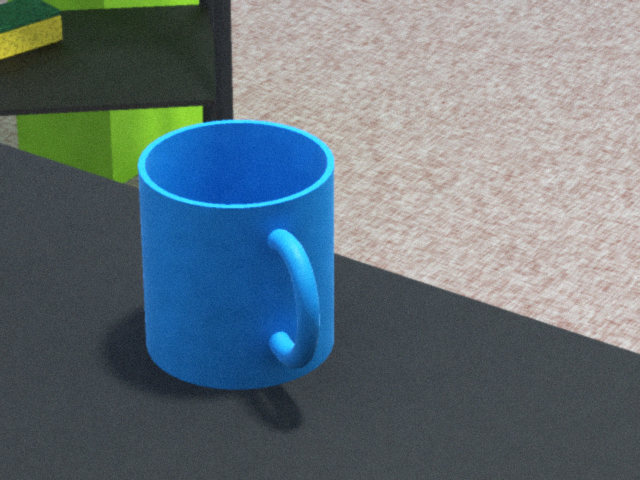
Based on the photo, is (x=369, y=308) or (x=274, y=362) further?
(x=369, y=308)

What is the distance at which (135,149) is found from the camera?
2642mm

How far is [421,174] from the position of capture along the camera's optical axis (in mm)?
2668

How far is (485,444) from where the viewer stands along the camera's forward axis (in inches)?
38.01

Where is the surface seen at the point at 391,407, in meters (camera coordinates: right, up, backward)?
(0.032, -0.076, -0.992)

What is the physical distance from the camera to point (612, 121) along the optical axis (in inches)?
110.13

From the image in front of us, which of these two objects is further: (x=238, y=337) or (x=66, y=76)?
(x=66, y=76)

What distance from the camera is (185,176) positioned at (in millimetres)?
1039

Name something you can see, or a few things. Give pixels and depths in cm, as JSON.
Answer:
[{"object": "mug", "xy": [238, 258], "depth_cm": 97.2}]

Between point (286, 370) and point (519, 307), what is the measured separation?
1400 mm

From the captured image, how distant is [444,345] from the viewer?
1.039 meters

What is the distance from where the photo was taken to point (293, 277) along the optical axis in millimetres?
952

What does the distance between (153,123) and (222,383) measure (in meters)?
1.675

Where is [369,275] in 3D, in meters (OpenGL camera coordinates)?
(0.025, -0.018, -1.097)

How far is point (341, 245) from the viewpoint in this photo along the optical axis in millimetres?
2511

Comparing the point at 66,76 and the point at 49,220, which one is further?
the point at 66,76

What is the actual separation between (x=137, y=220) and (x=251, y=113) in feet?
5.504

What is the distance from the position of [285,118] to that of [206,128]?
1.776 m
